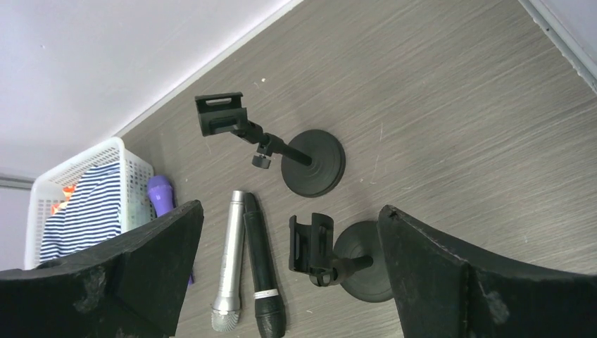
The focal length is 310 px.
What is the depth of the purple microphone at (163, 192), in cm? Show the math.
Real span ~ 4.7 cm
Opposite edges: (150, 199), (172, 188)
Apparent span = sqrt((172 - 150)**2 + (199 - 188)**2) = 25 px
Distance from the camera = focal length * real span / apparent span = 310 * 4.7 / 25 = 58.3 cm
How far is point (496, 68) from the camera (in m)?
0.408
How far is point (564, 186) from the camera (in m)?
0.353
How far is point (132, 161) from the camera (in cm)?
60.8
